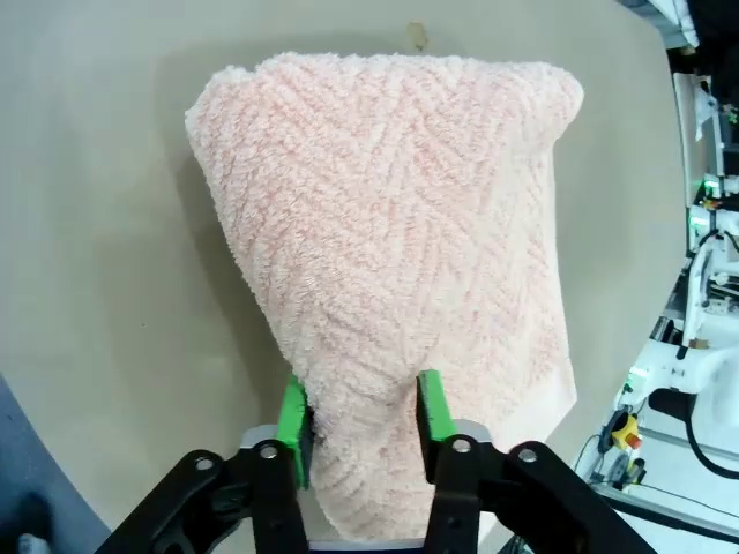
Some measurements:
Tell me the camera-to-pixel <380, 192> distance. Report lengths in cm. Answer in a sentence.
The depth is 13.2 centimetres.
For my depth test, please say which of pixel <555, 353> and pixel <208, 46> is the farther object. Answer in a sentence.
It would be pixel <555, 353>.
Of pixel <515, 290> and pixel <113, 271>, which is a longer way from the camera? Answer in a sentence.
I'd go with pixel <515, 290>.
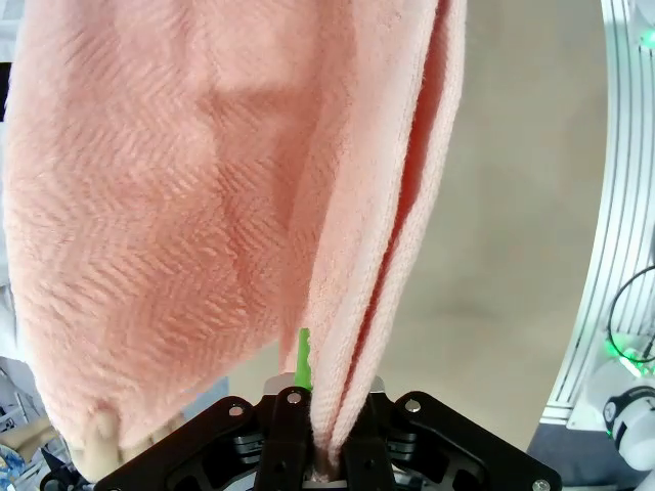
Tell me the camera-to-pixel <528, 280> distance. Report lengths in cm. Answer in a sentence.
The depth is 50.2 centimetres.
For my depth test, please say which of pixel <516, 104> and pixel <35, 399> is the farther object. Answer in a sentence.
It would be pixel <35, 399>.
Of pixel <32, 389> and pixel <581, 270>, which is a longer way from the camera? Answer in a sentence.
I'd go with pixel <32, 389>.
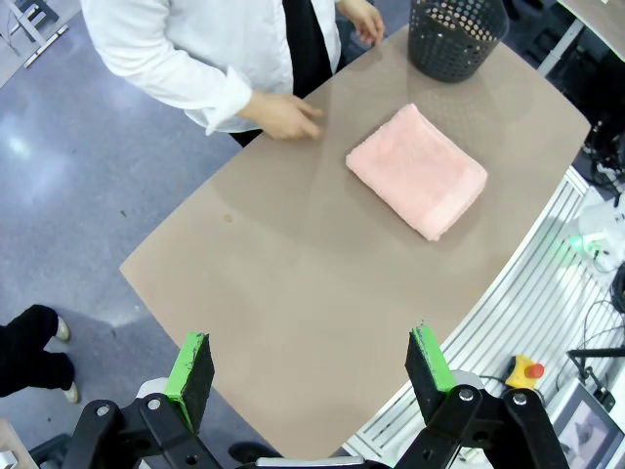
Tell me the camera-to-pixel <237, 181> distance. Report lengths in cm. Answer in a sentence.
The depth is 75.2 centimetres.
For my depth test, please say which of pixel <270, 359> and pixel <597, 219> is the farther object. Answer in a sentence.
It would be pixel <597, 219>.
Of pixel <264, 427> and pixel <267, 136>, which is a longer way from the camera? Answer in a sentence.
I'd go with pixel <267, 136>.
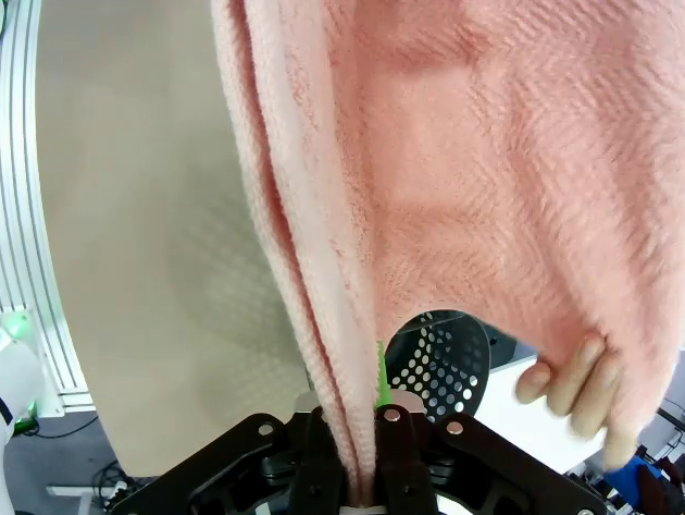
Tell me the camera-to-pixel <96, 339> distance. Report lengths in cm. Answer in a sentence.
The depth is 49.8 centimetres.
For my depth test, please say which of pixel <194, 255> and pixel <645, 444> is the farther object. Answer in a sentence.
It would be pixel <645, 444>.
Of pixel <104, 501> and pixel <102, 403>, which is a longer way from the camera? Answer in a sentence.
I'd go with pixel <104, 501>.
